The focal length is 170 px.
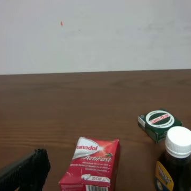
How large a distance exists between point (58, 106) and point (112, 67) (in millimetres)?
254

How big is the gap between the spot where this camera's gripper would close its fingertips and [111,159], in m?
0.171

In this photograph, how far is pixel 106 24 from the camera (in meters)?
0.556

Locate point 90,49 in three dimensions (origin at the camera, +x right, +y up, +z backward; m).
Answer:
(-0.015, 0.159, -0.609)

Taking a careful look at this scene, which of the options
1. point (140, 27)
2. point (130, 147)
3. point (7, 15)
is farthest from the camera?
point (7, 15)

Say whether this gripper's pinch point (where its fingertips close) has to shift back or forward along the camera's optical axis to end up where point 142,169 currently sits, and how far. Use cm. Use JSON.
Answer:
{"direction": "forward", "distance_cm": 17.6}

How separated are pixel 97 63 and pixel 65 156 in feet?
1.264

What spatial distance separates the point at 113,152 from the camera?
0.866 ft

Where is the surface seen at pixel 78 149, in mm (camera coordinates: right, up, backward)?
(-26, -84, -279)

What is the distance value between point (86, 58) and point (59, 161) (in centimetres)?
40.1

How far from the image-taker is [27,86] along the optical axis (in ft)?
1.980

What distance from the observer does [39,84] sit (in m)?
0.613

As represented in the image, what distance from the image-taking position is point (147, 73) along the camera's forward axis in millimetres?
581

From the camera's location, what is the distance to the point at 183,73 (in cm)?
54.7

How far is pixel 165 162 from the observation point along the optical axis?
0.190m

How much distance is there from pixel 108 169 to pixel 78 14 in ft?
1.606

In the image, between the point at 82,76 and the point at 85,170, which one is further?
the point at 82,76

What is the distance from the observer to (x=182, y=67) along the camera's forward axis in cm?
56.7

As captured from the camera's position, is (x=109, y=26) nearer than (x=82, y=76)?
Yes

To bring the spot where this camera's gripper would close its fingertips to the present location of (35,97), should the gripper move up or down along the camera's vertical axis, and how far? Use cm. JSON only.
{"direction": "up", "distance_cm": 2.9}

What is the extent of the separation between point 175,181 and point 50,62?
58.7 cm

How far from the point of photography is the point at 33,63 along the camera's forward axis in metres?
0.686

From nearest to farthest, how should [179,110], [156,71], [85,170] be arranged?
[85,170], [179,110], [156,71]

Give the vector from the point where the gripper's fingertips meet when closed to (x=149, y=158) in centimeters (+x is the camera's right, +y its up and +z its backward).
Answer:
(7.6, -7.5, -19.1)

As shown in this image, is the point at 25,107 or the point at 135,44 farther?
the point at 135,44

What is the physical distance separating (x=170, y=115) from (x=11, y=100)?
0.440 m

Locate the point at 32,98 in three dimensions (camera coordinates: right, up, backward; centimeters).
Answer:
(-17.5, -0.8, -53.0)
